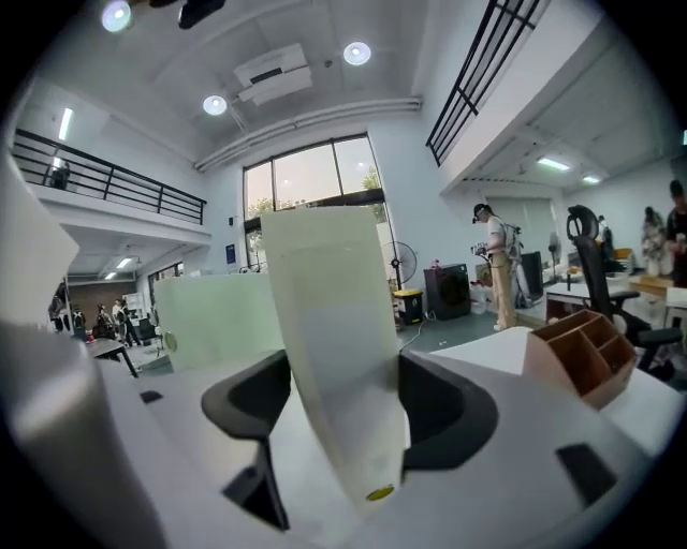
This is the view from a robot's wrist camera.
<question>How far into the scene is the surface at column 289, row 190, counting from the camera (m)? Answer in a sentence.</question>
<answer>Seen from the camera, the surface at column 289, row 190 lies at a depth of 3.48 meters.</answer>
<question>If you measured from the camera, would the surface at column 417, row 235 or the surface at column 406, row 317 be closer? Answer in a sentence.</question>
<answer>Looking at the surface at column 417, row 235 and the surface at column 406, row 317, the camera sits closer to the surface at column 406, row 317.</answer>
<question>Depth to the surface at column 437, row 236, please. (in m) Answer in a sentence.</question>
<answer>Along the camera's viewing axis, the surface at column 437, row 236 is 2.85 meters out.</answer>
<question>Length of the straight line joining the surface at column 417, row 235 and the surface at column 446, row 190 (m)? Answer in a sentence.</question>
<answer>distance from the surface at column 417, row 235 to the surface at column 446, row 190 is roughly 1.12 meters</answer>
